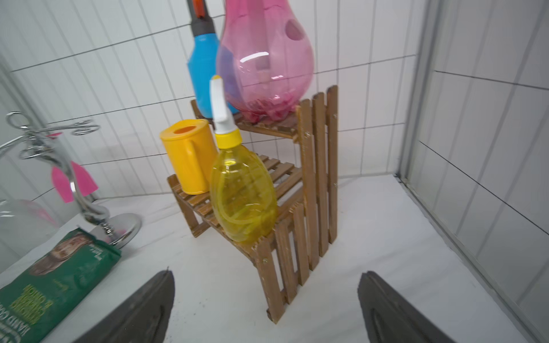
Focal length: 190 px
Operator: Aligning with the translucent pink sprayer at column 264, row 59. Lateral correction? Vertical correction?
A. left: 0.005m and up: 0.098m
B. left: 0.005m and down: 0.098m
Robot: A
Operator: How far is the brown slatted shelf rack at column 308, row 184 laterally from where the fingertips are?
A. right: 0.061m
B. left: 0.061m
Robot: A
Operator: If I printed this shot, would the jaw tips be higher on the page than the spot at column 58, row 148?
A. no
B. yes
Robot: A
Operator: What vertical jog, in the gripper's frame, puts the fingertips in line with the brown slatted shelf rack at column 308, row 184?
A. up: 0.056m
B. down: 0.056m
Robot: B
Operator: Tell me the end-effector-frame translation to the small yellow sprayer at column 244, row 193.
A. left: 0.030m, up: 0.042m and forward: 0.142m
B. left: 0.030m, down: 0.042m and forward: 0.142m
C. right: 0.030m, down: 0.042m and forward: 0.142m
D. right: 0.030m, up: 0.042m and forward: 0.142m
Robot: B
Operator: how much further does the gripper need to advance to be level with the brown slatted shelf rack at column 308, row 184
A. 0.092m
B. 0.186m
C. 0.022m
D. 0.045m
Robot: B
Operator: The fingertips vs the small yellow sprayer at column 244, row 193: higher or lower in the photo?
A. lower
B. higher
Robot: A
